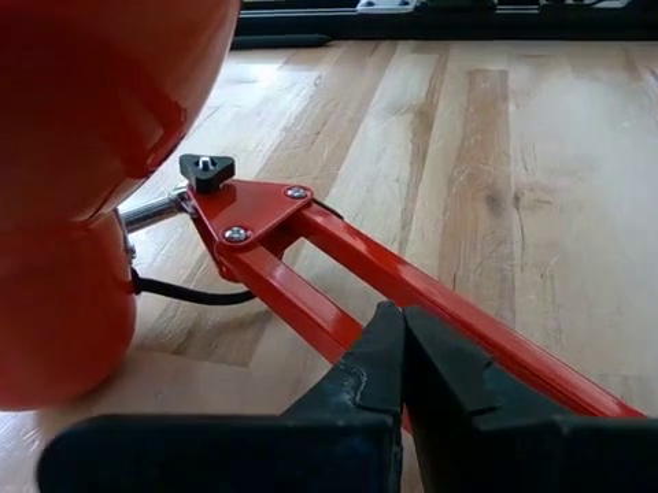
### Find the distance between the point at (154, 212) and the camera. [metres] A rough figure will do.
0.17 m.

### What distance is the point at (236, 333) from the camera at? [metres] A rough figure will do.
0.16 m.

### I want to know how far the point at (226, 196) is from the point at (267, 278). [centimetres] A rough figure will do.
5 cm.

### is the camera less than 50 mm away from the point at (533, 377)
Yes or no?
No.

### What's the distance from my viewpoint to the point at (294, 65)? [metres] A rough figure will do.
0.32 m.

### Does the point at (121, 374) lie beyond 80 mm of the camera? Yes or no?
Yes.

